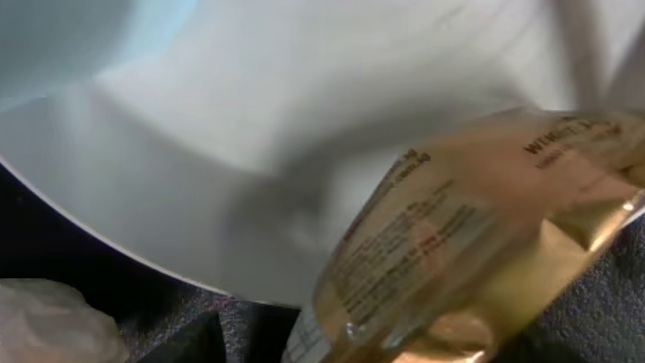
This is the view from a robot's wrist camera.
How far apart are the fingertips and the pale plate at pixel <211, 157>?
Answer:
58 mm
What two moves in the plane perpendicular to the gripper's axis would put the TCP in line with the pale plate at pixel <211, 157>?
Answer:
left 38 mm; up 24 mm
